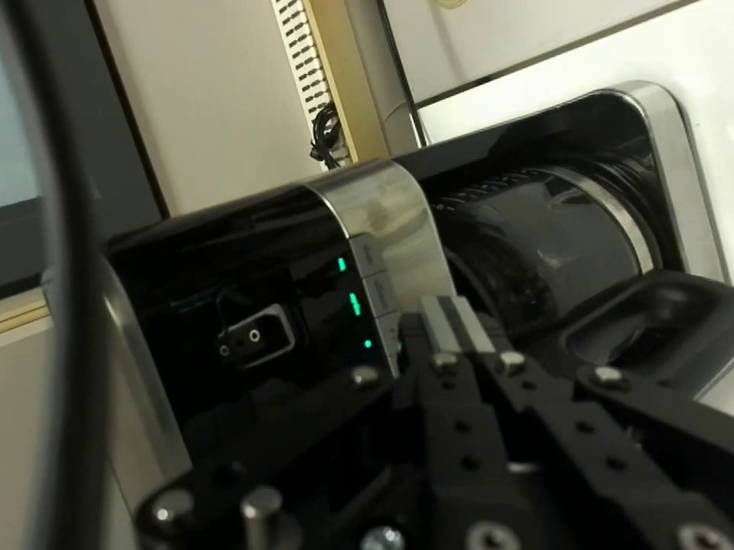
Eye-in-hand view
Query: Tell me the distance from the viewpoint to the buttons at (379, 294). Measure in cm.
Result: About 21.0 cm.
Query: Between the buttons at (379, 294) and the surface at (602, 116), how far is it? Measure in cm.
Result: About 21.8 cm.
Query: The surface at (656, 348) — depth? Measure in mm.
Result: About 270 mm.
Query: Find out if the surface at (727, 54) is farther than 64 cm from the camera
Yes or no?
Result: No.
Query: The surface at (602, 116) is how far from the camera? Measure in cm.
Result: About 34.5 cm.
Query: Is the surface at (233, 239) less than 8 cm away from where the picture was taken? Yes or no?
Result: No.
